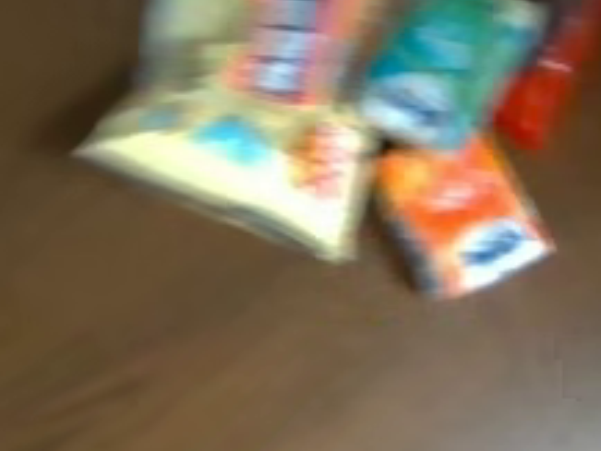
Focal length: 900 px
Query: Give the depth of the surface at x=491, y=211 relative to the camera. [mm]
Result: About 464 mm
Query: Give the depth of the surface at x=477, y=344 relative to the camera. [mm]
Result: About 469 mm
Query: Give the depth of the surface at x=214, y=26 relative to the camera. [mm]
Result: About 444 mm
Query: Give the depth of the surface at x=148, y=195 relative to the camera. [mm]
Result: About 462 mm
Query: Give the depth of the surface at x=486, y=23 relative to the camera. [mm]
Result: About 452 mm
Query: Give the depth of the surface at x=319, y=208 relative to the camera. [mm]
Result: About 437 mm
